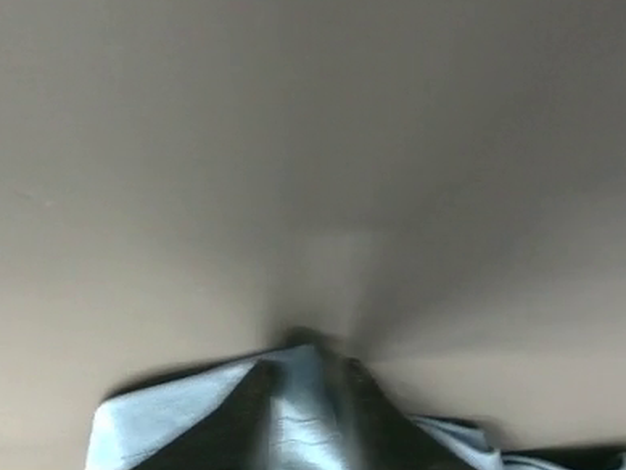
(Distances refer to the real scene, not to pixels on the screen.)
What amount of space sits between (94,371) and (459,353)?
0.317ft

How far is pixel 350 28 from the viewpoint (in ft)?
0.277

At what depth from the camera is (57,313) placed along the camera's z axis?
143 mm

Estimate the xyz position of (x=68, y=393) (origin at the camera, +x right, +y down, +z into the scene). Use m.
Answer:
(-0.072, 0.046, 0.179)

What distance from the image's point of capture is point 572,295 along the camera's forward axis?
13.2 centimetres

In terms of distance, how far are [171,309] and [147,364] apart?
3.0 cm

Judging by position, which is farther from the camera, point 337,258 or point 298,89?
point 337,258

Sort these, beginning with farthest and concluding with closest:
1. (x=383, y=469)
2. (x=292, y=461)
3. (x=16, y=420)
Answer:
1. (x=16, y=420)
2. (x=292, y=461)
3. (x=383, y=469)

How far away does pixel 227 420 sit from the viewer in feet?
0.317

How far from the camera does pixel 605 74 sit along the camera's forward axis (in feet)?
0.293

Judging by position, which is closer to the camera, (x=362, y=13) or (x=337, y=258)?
(x=362, y=13)

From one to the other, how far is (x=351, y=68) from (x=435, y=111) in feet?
0.048

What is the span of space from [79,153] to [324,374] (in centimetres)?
7.7

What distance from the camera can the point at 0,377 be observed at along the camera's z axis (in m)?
0.172

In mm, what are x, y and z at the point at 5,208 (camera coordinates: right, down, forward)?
(-56, -5, 114)

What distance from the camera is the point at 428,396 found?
0.570ft

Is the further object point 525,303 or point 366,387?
point 525,303

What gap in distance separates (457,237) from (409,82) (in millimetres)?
37

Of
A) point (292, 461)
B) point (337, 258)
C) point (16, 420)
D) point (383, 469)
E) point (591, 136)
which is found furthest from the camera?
point (16, 420)

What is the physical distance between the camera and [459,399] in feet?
0.574

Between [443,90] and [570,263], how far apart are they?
5.1cm

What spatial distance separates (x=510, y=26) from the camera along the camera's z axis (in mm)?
84

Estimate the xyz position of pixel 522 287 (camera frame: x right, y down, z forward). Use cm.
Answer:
(4.3, 1.1, 13.0)
